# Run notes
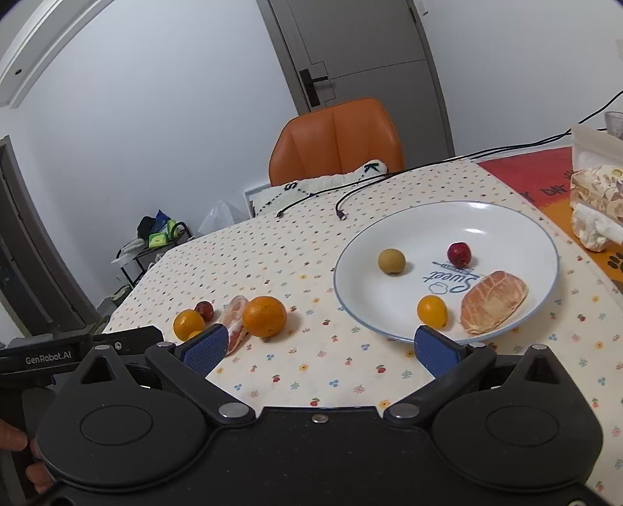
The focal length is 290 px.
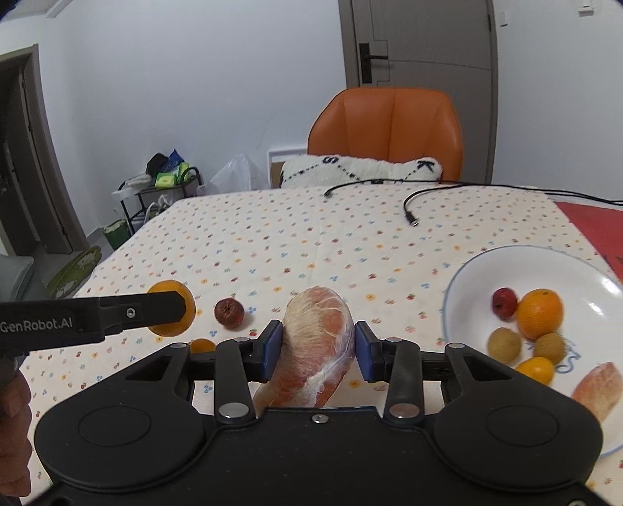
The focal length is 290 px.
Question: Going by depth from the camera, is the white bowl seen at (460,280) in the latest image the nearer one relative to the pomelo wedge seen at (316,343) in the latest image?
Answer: No.

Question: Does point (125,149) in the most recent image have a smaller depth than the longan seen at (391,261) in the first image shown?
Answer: No.

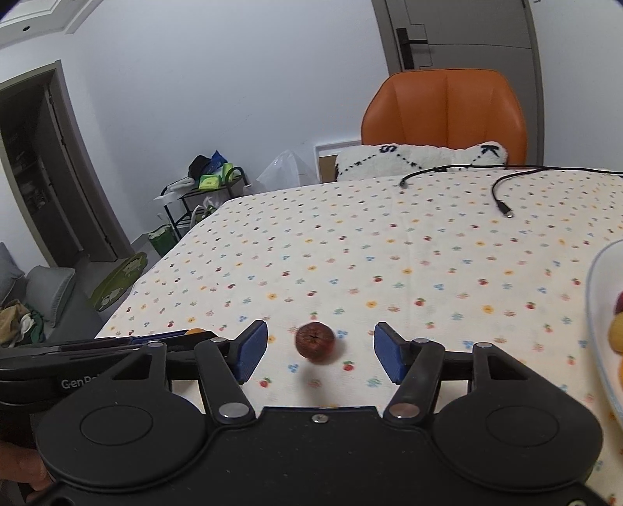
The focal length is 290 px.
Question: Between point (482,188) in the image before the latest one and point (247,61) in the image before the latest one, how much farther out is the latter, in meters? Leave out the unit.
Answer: 0.913

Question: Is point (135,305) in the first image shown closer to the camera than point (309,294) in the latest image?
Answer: No.

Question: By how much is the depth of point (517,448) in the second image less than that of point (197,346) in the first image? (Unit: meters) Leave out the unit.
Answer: 0.060

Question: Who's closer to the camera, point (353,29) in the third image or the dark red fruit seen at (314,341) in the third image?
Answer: dark red fruit seen at (314,341) in the third image

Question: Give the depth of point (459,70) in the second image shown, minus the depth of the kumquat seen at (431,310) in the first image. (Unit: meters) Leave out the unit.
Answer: 1.017

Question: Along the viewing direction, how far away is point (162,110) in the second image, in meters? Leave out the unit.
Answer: 1.538

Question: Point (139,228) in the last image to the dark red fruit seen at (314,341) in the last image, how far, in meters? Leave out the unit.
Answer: 2.794

